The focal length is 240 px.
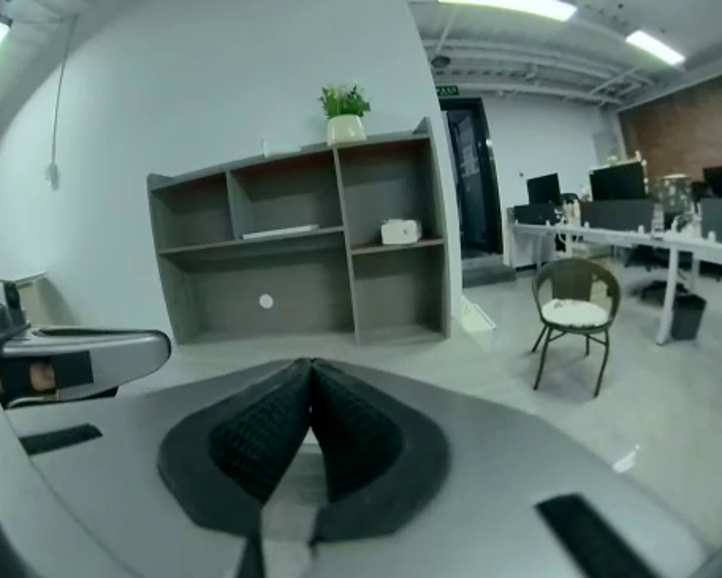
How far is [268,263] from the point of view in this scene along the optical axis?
71.4 centimetres

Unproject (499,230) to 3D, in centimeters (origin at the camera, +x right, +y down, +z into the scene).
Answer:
(193.7, -74.0, 311.8)

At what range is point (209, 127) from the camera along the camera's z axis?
0.568m

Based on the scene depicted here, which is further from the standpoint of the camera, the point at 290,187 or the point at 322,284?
the point at 322,284

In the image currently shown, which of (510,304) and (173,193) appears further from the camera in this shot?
(510,304)

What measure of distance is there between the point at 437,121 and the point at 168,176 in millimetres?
931

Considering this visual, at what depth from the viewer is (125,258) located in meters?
0.675

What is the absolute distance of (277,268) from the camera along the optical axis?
0.719 meters

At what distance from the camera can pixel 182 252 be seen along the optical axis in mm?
631

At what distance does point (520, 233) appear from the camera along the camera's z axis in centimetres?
309.3

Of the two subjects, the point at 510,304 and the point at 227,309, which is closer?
the point at 227,309

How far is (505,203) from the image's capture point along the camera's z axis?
2970mm

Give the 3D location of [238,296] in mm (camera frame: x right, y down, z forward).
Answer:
(-412, 37, 743)

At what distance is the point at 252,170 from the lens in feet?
1.835

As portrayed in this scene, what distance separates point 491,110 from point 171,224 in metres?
3.853

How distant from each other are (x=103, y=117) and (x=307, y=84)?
978 millimetres

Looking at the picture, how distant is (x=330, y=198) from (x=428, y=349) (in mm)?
501

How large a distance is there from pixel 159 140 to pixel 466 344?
1207 millimetres

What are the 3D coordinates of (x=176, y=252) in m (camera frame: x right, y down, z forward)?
(-0.576, -0.098, 0.603)

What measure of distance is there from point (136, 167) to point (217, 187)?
0.412 meters

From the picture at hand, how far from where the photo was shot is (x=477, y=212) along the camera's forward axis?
3364 mm
